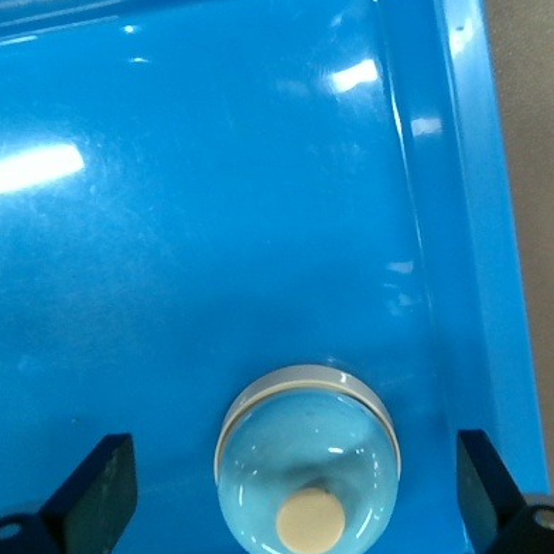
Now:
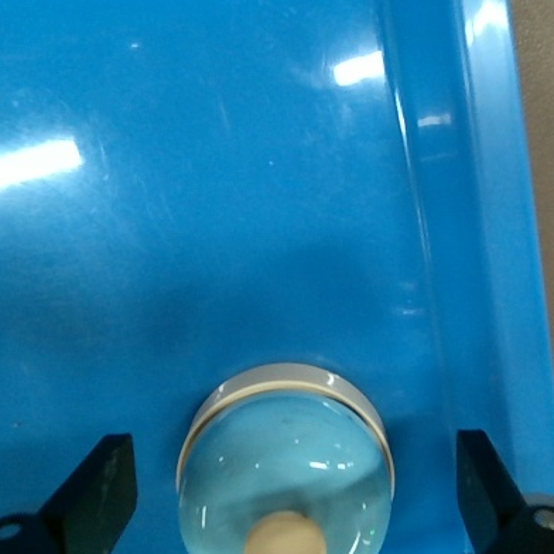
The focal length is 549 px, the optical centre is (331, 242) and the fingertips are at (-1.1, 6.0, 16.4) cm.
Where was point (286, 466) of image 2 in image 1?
[310, 451]
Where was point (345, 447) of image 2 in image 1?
[358, 435]
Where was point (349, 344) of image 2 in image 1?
[357, 343]
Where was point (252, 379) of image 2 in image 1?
[277, 378]
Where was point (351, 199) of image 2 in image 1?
[352, 203]
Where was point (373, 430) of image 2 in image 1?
[381, 420]
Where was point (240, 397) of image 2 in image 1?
[268, 394]
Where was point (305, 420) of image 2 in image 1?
[324, 413]
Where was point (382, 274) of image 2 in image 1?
[382, 274]
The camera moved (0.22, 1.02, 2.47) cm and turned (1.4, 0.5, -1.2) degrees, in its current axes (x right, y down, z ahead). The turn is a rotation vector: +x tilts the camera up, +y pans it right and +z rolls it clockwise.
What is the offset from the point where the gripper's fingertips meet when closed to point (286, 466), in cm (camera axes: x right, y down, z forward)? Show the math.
In image 1: (310, 451)
Lens distortion: small
With the camera's turn undone = (310, 451) rotated by (-1.4, -0.5, 1.2) degrees = (300, 466)
Shift in x = 300 - 286 = 14 px
Pixels from centre = 300 - 331 = -31 px
Depth = (focal length * move right - pixels from centre * move ahead) / shift = (549 * 0.22 - (-31) * 2.47) / 14 = (120.78 - (-76.57)) / 14 = 197.35 / 14 = 14.1 cm
Right of the camera = (x - centre x) * depth / focal length = (286 - 331) * 14.1 / 549 = -1.2 cm
Down from the camera = (y - centre y) * depth / focal length = (466 - 242) * 14.1 / 549 = 5.8 cm
From the fingertips = (right, down, depth) - fingertips = (-1.2, 5.8, 14.1) - (-1.1, 6.0, 16.4) = (-0.1, -0.2, -2.3) cm
Between the fingers? yes
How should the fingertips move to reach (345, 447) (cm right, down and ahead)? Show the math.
In image 1: (358, 435)
Lens distortion: small
With the camera's turn undone = (358, 435) rotated by (-1.4, -0.5, 1.2) degrees = (349, 451)
Shift in x = 349 - 345 = 4 px, too small to triangulate
Depth by eye ~ 14.4 cm
Right of the camera = (x - centre x) * depth / focal length = (345 - 331) * 14.4 / 549 = 0.4 cm
Down from the camera = (y - centre y) * depth / focal length = (447 - 242) * 14.4 / 549 = 5.4 cm
From the fingertips = (right, down, depth) - fingertips = (0.4, 5.4, 14.4) - (-1.1, 6.0, 16.4) = (1.5, -0.6, -2.0) cm
Between the fingers? yes
